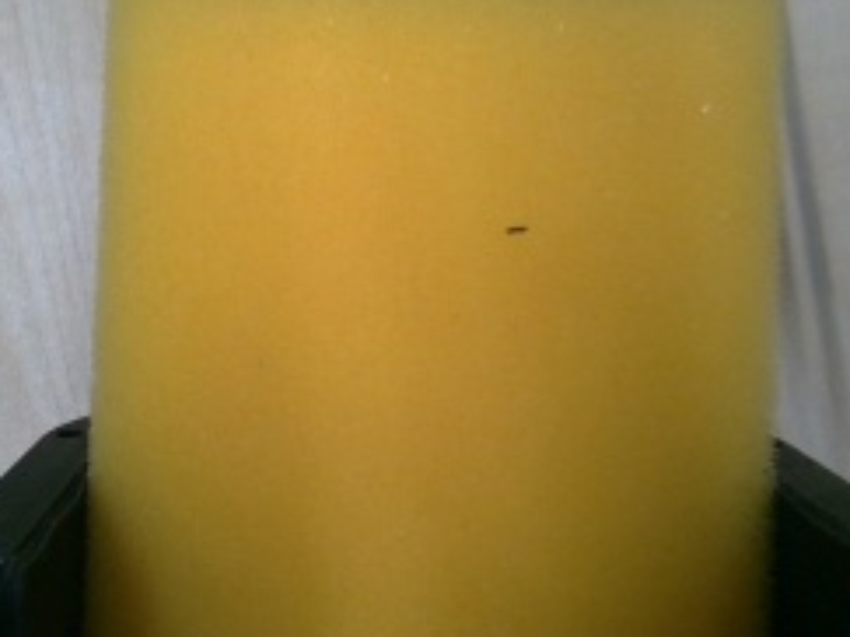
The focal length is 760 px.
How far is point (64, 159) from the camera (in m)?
0.147
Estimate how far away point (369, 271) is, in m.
0.063
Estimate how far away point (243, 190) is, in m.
0.064
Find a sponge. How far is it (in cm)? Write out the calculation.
Position in the image: (435, 400)
Edges: (95, 390), (767, 407)
Apparent size = √((767 - 95)² + (407 - 390)²) = 672 px
Real size ≈ 6.1 cm
Depth = focal length · real size / apparent size = 760 · 6.1 / 672 = 6.9 cm
